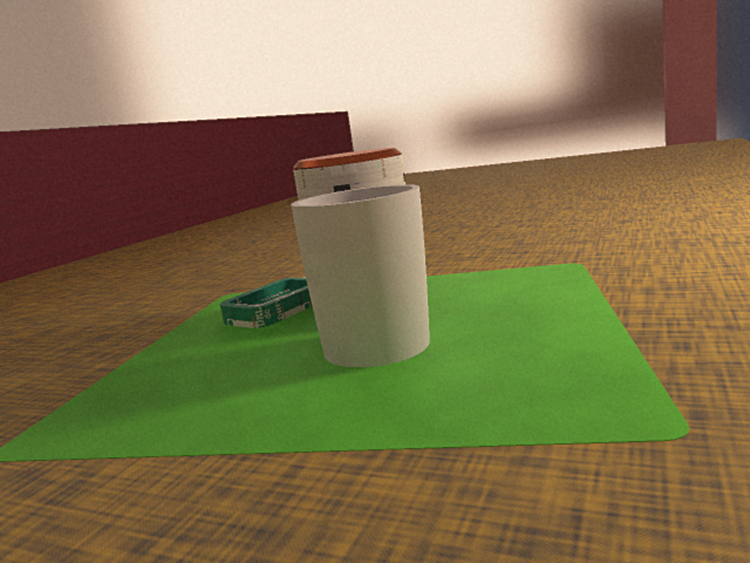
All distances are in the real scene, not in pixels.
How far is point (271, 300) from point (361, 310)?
13.7 cm
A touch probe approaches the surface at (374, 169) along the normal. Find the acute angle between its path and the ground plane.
0 degrees
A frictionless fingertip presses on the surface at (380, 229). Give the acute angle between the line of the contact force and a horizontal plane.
2 degrees
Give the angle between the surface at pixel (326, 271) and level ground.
87 degrees
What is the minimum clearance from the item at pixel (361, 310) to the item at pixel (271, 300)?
7.2 cm
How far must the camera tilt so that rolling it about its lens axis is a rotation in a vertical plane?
14 degrees
